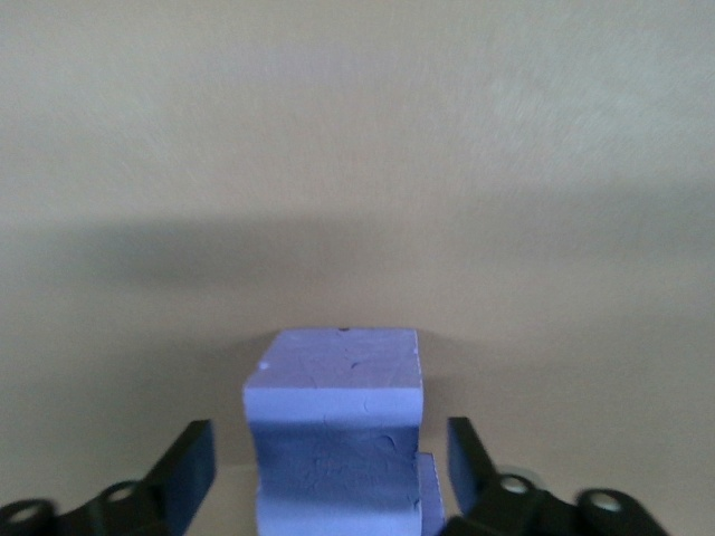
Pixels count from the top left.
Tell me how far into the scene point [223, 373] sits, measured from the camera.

Approximately 20.6 cm.

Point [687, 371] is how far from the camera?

Depth: 19.2 cm.

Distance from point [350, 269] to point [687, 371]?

Close to 15.8 cm.

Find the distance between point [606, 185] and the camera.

Roughly 17.9 cm.

